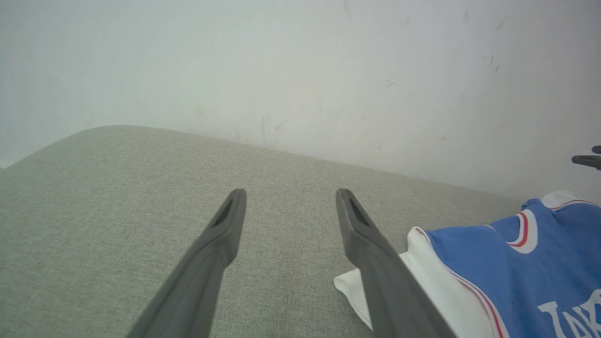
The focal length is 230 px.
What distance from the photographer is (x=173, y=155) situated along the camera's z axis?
0.322 m

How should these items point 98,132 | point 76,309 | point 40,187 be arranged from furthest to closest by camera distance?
point 98,132
point 40,187
point 76,309

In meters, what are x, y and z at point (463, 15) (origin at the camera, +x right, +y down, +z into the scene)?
(0.280, -0.253, 0.372)

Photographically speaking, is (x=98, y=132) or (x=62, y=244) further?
(x=98, y=132)

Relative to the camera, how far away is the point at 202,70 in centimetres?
46.1

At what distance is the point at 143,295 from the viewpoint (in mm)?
160

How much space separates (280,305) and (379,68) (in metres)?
0.422

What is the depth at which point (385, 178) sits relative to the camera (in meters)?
0.366

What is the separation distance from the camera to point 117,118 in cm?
53.3

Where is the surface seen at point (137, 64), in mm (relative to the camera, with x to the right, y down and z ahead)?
(-328, -206, 463)

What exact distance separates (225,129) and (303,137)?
17.8 cm

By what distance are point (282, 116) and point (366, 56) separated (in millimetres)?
203

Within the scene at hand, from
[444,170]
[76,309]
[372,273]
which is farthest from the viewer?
[444,170]

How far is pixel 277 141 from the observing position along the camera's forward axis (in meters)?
0.536

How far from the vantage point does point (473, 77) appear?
424 millimetres

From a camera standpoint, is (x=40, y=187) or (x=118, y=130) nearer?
(x=40, y=187)

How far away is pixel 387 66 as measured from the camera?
1.407 ft

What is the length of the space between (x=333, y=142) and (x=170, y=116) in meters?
0.375

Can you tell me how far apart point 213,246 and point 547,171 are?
0.758 m

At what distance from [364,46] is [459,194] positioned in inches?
11.88

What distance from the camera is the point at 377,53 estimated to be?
1.374 feet

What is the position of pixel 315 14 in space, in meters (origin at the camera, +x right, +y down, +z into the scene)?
(0.031, -0.261, 0.394)

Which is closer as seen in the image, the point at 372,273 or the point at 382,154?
the point at 372,273
